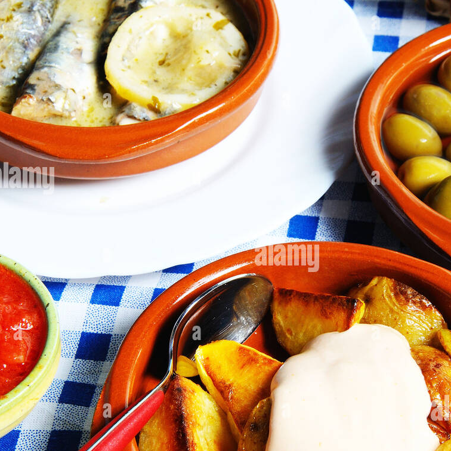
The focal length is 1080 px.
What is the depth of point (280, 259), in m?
0.377
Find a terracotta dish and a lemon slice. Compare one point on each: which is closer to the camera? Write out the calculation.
Terracotta dish: at (337, 277), depth ≈ 38.4 cm
Lemon slice: at (173, 56), depth ≈ 46.3 cm
Depths: 38.4 < 46.3
Closer to the camera: terracotta dish
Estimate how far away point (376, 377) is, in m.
0.336
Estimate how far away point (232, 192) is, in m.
0.440
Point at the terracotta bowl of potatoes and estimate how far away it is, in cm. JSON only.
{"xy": [296, 323], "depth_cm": 36.5}
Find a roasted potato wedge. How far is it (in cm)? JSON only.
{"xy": [185, 441], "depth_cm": 32.6}
